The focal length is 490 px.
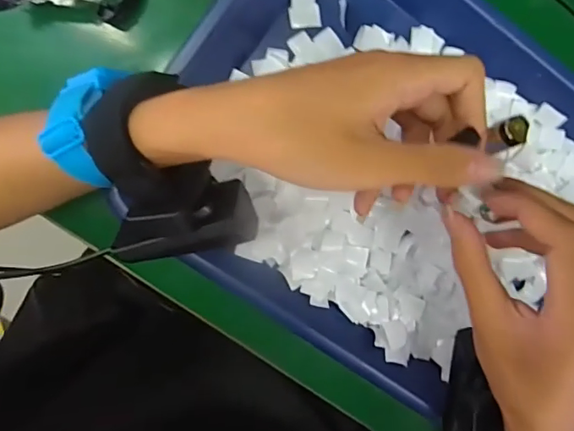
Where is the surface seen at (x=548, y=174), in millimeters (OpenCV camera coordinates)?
(194, -30, 337)

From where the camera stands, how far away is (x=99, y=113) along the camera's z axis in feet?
0.760

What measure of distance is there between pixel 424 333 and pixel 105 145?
0.252 meters

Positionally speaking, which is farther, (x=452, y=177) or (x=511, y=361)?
(x=511, y=361)

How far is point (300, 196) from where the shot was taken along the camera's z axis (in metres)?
0.338

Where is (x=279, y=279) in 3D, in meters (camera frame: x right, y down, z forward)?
(-0.002, 0.042, 0.346)

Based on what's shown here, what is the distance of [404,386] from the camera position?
348 millimetres

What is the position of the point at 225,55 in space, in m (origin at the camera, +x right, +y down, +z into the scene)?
(-0.039, -0.106, 0.327)

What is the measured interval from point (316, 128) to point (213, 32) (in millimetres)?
141

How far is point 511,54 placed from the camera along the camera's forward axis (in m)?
0.318

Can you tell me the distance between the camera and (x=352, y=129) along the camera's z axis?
0.686 ft

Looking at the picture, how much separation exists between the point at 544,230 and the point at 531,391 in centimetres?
8.7

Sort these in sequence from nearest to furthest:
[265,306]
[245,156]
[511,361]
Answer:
1. [245,156]
2. [511,361]
3. [265,306]

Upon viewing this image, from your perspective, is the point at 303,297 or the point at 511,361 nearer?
the point at 511,361

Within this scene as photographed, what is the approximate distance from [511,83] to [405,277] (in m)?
0.161

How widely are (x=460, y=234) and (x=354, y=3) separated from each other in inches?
7.25

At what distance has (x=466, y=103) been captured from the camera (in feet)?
0.745

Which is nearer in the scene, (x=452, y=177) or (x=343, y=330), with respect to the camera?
(x=452, y=177)

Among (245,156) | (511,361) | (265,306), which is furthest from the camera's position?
(265,306)

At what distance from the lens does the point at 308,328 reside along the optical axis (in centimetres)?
34.6

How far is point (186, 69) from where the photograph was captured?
316mm

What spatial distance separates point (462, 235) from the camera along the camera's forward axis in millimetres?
244

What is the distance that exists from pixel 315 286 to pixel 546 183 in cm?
18.5
